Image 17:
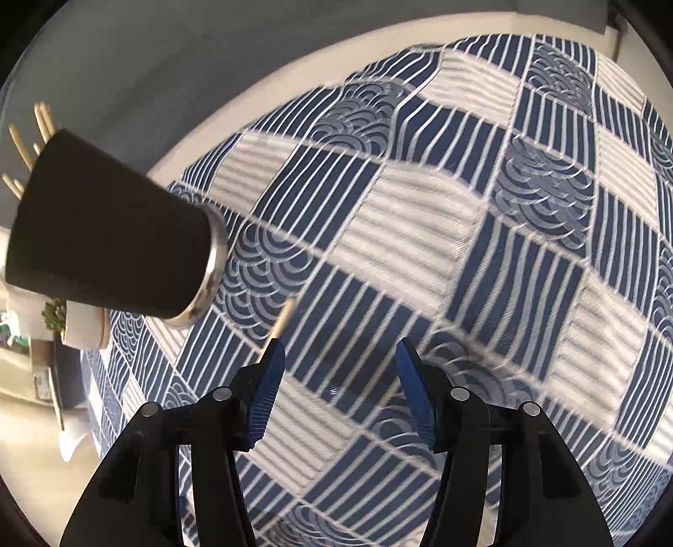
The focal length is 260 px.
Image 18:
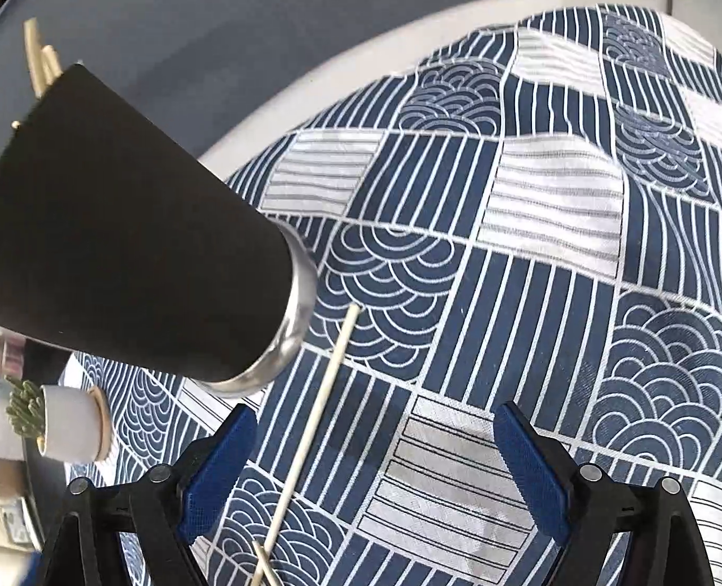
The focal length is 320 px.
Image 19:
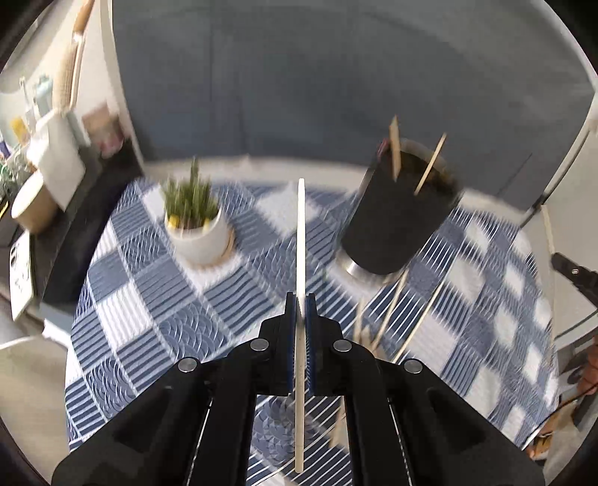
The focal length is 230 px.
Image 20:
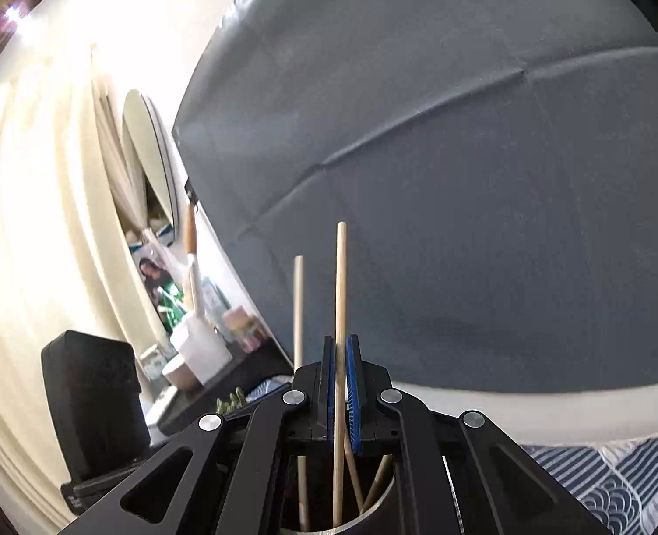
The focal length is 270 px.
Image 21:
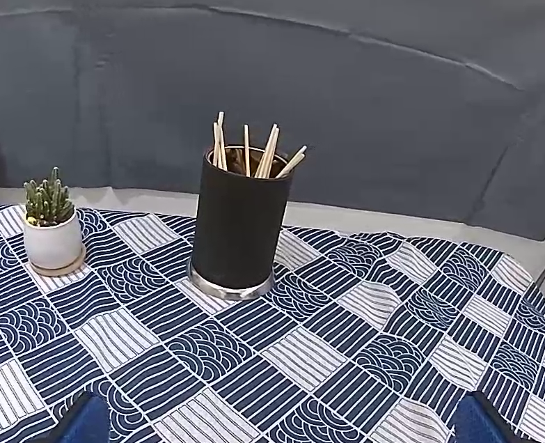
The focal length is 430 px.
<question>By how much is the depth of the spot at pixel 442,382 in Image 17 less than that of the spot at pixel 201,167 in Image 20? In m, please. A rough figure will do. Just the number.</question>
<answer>0.38</answer>
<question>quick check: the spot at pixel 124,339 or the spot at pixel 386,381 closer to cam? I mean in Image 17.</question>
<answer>spot at pixel 386,381</answer>
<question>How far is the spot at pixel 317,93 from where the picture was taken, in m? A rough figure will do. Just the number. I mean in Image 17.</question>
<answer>0.20</answer>
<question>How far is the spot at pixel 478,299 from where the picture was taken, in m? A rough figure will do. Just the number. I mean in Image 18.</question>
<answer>0.14</answer>
